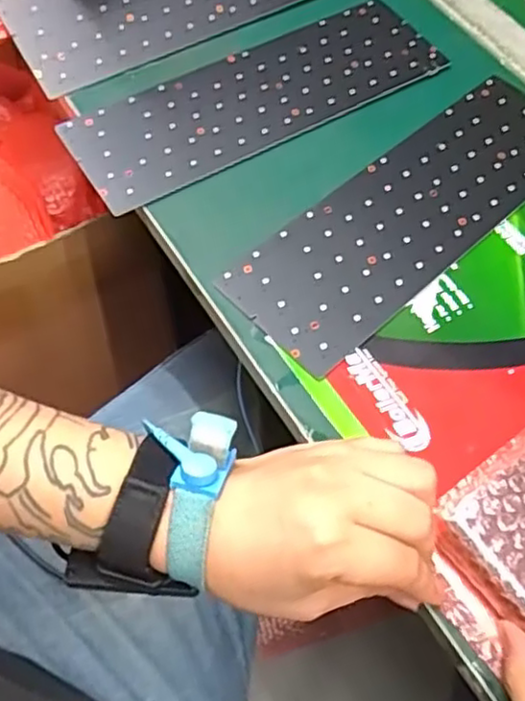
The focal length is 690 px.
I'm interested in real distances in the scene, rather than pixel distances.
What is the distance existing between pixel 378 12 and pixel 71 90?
0.25 m

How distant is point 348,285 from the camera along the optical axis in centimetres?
42.5

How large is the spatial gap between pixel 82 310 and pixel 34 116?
486 mm

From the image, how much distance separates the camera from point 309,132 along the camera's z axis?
1.610ft

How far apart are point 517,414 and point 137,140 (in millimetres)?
309

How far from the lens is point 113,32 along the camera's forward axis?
528 mm

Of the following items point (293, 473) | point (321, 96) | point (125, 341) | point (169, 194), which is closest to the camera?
point (293, 473)

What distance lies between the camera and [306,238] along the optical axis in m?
0.44

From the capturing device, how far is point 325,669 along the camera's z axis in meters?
0.97

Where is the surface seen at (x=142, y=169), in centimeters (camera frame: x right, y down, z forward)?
(-8.1, -12.2, 47.1)

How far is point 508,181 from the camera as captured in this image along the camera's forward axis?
0.47 metres

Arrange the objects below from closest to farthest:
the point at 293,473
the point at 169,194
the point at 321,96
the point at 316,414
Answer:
the point at 293,473, the point at 316,414, the point at 169,194, the point at 321,96

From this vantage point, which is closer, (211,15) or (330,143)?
(330,143)

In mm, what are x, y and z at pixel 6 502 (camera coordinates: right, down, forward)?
(-119, 71, 325)

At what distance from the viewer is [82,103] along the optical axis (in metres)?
0.51

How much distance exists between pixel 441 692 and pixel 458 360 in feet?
2.26

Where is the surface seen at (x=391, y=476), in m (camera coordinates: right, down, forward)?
(0.058, 0.057, 0.306)

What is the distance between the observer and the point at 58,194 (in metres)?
0.96

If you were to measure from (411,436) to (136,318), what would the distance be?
47.7 centimetres

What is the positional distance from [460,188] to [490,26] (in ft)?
0.62

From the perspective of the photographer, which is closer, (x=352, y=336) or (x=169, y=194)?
(x=352, y=336)

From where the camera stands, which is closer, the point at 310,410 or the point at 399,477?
the point at 399,477

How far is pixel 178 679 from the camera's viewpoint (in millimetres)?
449
